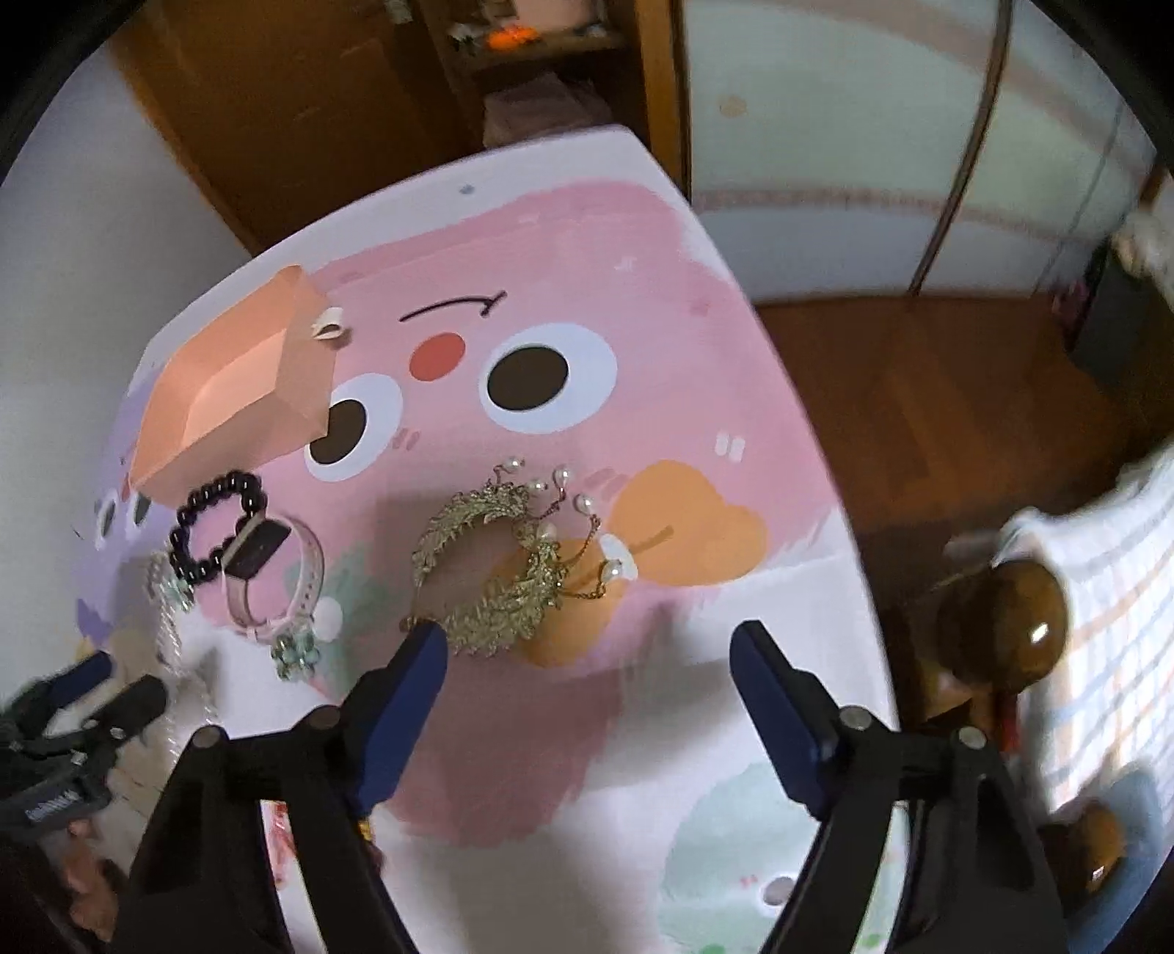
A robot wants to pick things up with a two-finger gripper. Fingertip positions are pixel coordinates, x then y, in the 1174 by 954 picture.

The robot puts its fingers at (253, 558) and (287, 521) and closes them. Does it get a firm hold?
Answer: No

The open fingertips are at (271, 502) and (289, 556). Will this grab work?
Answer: Yes

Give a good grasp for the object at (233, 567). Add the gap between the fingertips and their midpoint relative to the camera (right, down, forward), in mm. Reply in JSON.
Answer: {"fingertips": [[236, 592], [295, 504]], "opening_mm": 64, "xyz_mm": [-173, 24, 193]}

